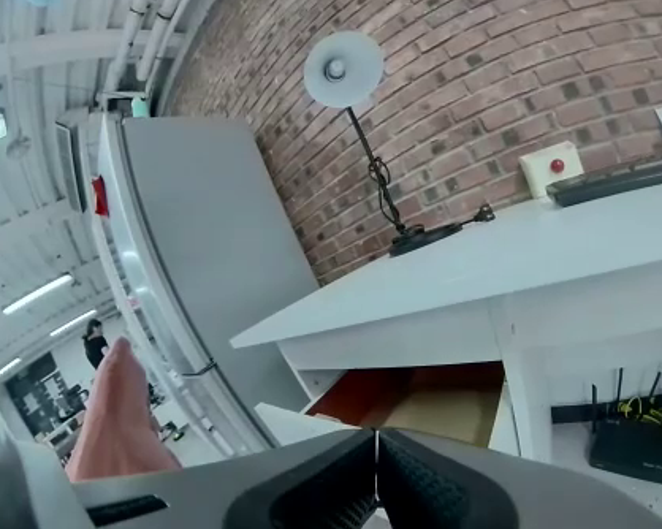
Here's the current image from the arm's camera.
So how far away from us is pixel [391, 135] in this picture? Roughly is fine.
27 inches.
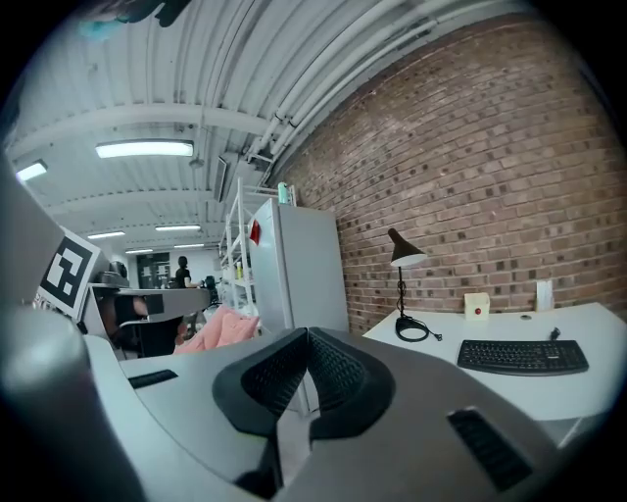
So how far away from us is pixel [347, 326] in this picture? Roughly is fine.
42 inches.
